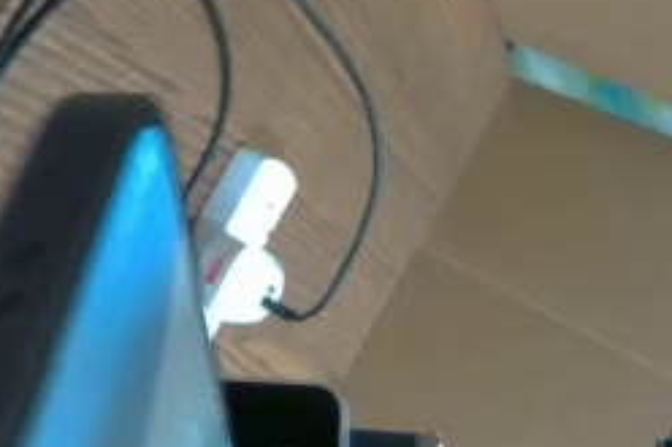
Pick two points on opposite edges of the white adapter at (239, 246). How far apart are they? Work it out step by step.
Actual size ≈ 11.0 cm
Edges: (231, 320), (250, 151)
Apparent size = √((250 - 231)² + (320 - 151)²) = 170 px
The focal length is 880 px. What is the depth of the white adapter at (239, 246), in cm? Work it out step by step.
Depth = focal length × actual size / apparent size = 880 × 11.0 / 170 = 56.9 cm
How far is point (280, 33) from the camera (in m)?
0.571
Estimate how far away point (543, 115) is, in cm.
92.5
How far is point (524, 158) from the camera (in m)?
0.918
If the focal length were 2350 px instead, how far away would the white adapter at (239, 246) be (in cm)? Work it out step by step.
Depth = focal length × actual size / apparent size = 2350 × 11.0 / 170 = 152.1 cm
